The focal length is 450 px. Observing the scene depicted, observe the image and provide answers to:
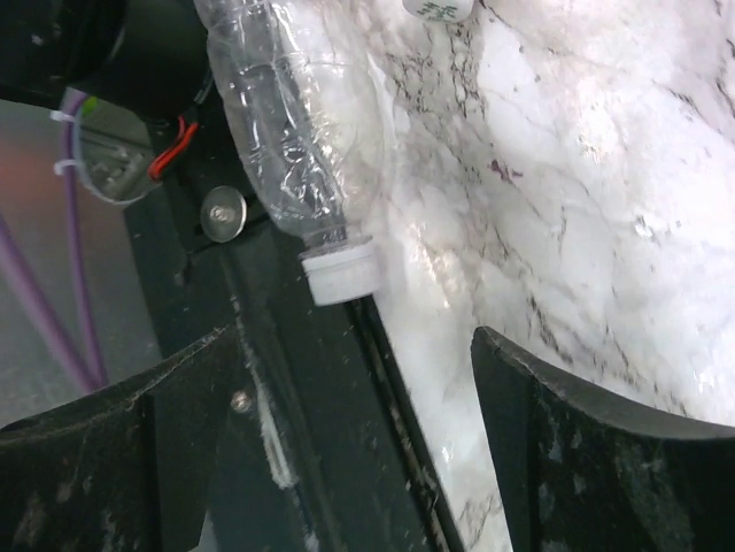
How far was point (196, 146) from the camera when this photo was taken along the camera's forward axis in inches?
9.77

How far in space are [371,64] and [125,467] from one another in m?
0.196

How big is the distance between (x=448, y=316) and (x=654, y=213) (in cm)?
9.0

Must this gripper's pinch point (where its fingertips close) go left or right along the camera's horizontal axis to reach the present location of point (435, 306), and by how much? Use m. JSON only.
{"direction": "right", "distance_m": 0.035}

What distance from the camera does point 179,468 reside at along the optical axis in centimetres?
10.4

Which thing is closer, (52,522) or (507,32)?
(52,522)

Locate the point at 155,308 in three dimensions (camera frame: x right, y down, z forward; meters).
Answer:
(-0.129, 0.018, 0.268)

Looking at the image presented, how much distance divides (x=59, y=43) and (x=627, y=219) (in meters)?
0.224

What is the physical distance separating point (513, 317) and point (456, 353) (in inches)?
1.16

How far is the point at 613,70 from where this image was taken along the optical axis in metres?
0.174

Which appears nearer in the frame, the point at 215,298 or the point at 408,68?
the point at 408,68

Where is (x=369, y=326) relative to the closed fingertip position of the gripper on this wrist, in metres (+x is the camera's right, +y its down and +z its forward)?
(0.005, 0.003, 0.068)

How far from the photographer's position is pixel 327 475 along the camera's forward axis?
225 millimetres

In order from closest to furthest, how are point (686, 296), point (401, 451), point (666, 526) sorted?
point (666, 526) < point (686, 296) < point (401, 451)

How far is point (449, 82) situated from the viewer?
20.0 centimetres

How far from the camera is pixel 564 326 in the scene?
0.182 m

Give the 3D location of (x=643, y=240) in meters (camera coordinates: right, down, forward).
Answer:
(0.104, -0.015, 0.170)

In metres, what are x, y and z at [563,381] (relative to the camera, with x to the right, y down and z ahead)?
(0.041, 0.022, 0.095)

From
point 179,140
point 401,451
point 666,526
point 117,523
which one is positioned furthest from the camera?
point 179,140

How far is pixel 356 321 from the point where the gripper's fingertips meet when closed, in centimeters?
7.0

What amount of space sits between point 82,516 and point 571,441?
0.080 m

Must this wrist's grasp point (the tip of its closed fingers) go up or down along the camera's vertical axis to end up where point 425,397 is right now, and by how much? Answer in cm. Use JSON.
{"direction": "down", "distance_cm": 3.4}

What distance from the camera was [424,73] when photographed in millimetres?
205

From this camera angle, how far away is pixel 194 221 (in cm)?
25.0

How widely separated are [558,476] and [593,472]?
0.014 metres

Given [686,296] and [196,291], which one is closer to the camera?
[686,296]

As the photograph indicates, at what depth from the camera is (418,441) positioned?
20.7cm
